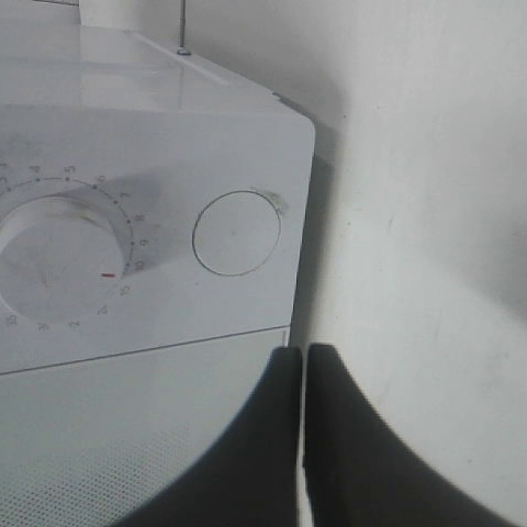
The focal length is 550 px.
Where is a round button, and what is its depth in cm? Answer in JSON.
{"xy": [235, 233], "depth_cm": 20.8}
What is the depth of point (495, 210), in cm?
15.0
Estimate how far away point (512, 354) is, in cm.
14.8
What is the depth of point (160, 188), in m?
0.188
